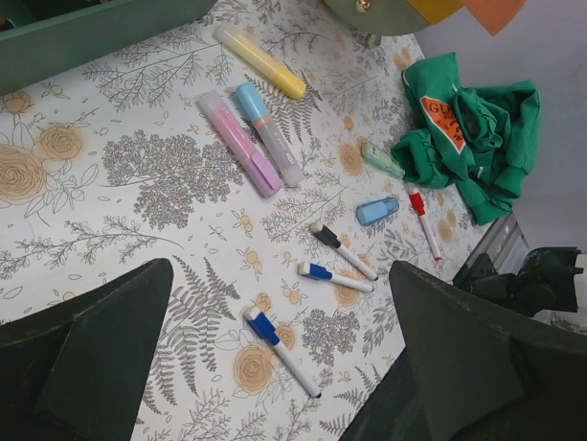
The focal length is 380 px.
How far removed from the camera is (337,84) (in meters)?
0.522

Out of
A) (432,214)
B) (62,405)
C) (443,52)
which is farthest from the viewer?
(443,52)

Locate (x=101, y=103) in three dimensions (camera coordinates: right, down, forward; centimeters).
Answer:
(-15.7, -9.6, 30.2)

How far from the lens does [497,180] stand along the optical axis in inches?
25.26

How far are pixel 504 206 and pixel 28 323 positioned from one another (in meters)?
0.768

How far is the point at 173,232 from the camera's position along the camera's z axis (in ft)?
1.025

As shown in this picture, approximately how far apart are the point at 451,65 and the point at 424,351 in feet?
2.012

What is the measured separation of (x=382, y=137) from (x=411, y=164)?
2.34 inches

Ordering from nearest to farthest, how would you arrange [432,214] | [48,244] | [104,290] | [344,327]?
[104,290] < [48,244] < [344,327] < [432,214]

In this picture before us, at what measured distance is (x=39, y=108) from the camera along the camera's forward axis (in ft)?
0.887

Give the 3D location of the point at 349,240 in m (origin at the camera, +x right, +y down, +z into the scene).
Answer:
(0.066, 0.023, 0.451)

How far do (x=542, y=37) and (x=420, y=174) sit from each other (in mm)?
359

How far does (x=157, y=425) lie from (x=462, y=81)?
0.776 meters

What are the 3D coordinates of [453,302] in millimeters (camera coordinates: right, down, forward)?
(41, 21, 98)

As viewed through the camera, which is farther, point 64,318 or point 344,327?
point 344,327

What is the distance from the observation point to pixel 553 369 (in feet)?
0.199

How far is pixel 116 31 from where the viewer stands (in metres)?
0.281

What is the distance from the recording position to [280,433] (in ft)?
1.067

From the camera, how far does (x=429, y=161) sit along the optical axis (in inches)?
22.19

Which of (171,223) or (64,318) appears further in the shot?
(171,223)

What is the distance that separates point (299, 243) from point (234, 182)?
0.308 feet

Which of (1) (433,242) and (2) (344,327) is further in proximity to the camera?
(1) (433,242)

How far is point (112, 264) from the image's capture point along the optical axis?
275 mm
